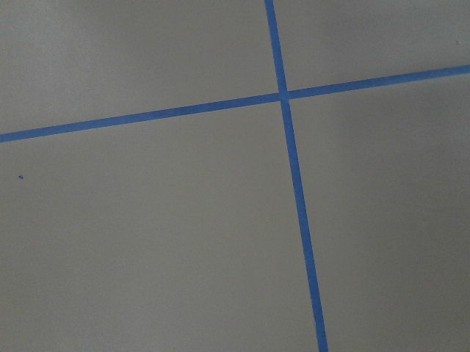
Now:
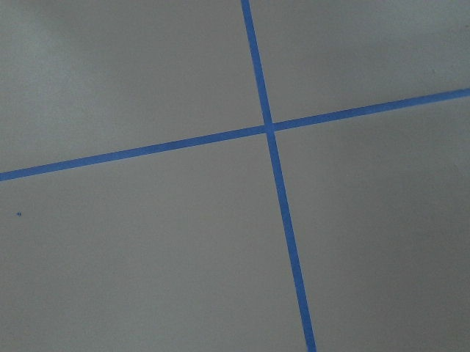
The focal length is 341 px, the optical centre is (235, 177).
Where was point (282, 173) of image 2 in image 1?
[295, 143]
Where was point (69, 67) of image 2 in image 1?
[75, 25]
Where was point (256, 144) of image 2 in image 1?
[270, 112]
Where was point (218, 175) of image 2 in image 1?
[229, 143]
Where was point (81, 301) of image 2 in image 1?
[84, 268]
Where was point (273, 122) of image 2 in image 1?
[288, 90]
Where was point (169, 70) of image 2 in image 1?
[180, 32]
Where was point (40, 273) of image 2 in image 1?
[42, 238]
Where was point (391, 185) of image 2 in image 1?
[406, 158]
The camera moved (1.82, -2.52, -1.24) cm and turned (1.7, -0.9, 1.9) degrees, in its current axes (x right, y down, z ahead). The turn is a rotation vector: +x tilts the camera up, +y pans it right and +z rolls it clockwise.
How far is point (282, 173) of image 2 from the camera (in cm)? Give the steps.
In image 1: (295, 143)
Lens distortion: small
Without the rotation = (295, 143) rotated by (-1.7, 0.9, -1.9) degrees = (299, 151)
Parallax in y = 151 - 173 = -22 px
Pixels from centre = 151 - 177 = -26 px
Depth = (focal length * move down - pixels from centre * move ahead) / parallax = (341 * (-2.52) - (-26) * (-1.24)) / (-22) = (-859.32 - 32.24) / (-22) = -891.56 / (-22) = 40.5 cm
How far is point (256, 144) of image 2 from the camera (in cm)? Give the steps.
In image 1: (270, 112)
Lens distortion: small
Without the rotation = (270, 112) rotated by (-1.7, 0.9, -1.9) degrees = (273, 121)
Parallax in y = 121 - 144 = -23 px
Pixels from centre = 121 - 177 = -56 px
Depth = (focal length * move down - pixels from centre * move ahead) / parallax = (341 * (-2.52) - (-56) * (-1.24)) / (-23) = (-859.32 - 69.44) / (-23) = -928.76 / (-23) = 40.4 cm
